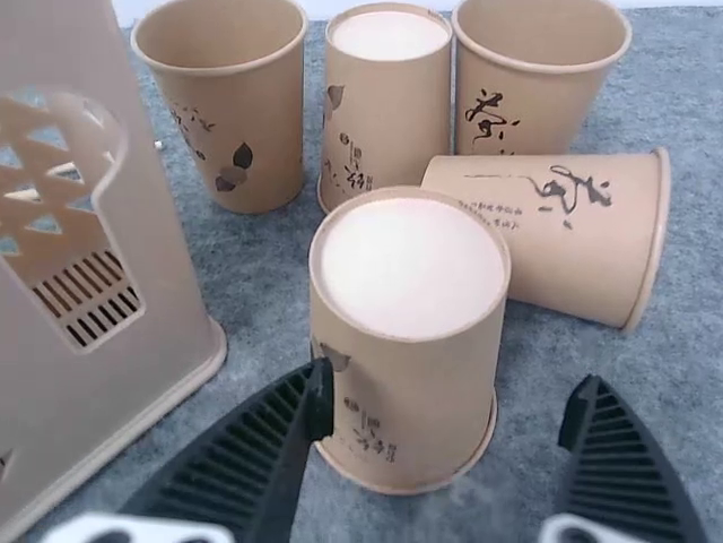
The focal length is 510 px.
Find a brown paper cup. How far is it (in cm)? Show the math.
Pixel: (508, 95)
Edge pixels: (456, 77), (604, 77)
Span in pixels = 604 - 456 = 148 px
Actual span ≈ 5.9 cm
Distance from the camera = focal length × actual span / span in pixels = 510 × 5.9 / 148 = 20.3 cm
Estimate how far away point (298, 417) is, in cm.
10.4
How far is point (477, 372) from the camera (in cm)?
14.8
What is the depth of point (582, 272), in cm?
18.9
